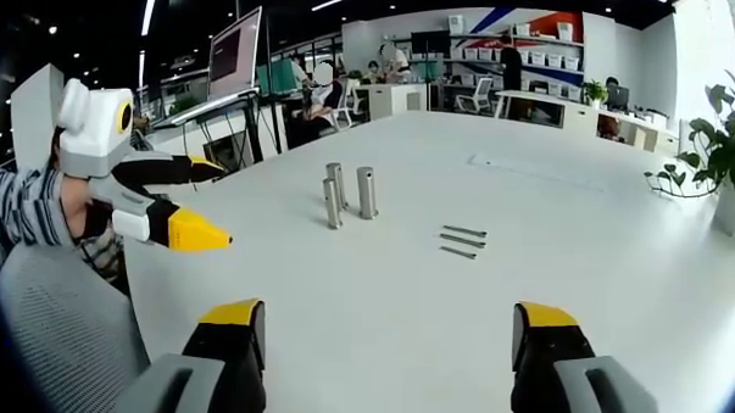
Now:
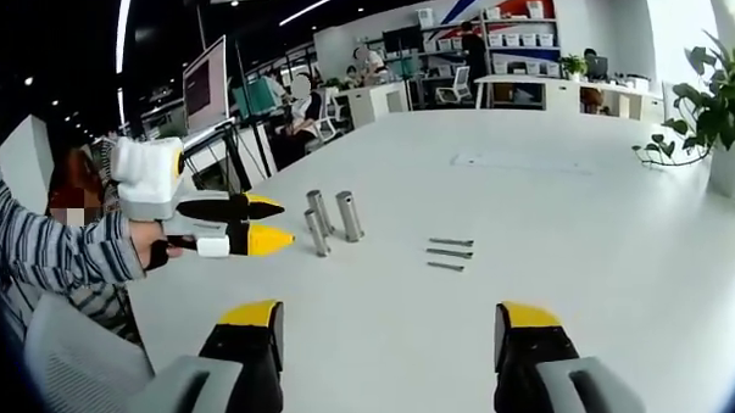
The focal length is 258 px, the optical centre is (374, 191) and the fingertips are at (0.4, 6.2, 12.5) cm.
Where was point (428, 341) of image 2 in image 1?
[437, 322]
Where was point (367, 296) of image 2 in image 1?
[377, 271]
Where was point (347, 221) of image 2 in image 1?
[364, 197]
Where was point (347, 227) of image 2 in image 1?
[363, 203]
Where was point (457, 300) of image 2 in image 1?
[468, 284]
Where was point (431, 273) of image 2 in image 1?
[444, 257]
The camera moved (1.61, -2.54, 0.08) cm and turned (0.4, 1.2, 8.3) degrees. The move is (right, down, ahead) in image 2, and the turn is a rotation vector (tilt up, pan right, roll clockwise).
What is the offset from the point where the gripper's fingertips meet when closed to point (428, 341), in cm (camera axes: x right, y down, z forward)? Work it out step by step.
Same point in image 1: (437, 322)
Lens distortion: too large to triangulate
Estimated depth ≈ 18.0 cm
Right of the camera ≈ 4.3 cm
Down from the camera ≈ 12.1 cm
From the fingertips = (right, down, depth) - fingertips = (4.3, 12.1, 18.0) - (0.4, 6.2, 12.5) = (3.9, 5.9, 5.5) cm
Between the fingers? no
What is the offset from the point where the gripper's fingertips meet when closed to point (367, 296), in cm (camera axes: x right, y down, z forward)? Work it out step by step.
Same point in image 1: (377, 271)
Lens distortion: too large to triangulate
Estimated depth ≈ 23.9 cm
Right of the camera ≈ -0.7 cm
Down from the camera ≈ 10.3 cm
From the fingertips = (right, down, depth) - fingertips = (-0.7, 10.3, 23.9) - (0.4, 6.2, 12.5) = (-1.1, 4.1, 11.4) cm
Between the fingers? no
